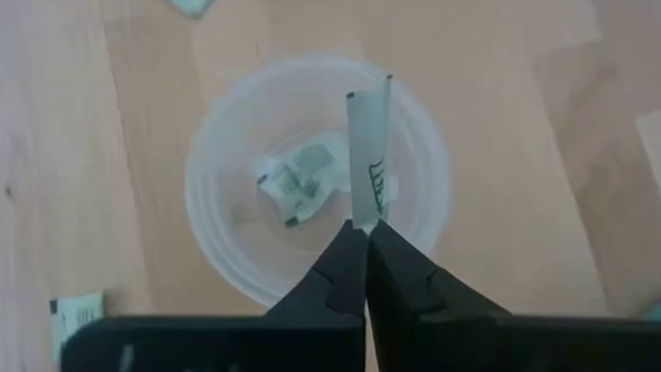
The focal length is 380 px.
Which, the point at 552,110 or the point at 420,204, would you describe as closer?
the point at 420,204

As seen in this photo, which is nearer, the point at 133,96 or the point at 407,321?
the point at 407,321

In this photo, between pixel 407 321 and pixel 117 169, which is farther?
pixel 117 169

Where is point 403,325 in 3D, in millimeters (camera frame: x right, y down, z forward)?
(12, 24, 65)

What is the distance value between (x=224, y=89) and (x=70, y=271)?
124 mm

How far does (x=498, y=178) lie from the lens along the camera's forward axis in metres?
0.209

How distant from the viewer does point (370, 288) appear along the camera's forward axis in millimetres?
85

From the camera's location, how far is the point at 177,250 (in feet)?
0.645

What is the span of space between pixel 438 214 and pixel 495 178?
74mm

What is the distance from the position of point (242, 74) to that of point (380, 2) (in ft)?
0.295

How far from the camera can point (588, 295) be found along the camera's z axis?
0.667 feet

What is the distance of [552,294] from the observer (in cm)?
20.3

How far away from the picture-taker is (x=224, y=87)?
20.8 cm

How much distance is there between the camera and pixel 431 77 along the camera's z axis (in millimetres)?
214

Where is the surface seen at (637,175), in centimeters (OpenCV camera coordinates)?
(16.9, -0.6, 21.2)

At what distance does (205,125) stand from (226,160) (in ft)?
0.053

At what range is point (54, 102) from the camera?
0.204 meters

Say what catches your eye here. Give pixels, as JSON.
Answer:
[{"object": "packet", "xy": [361, 211]}]
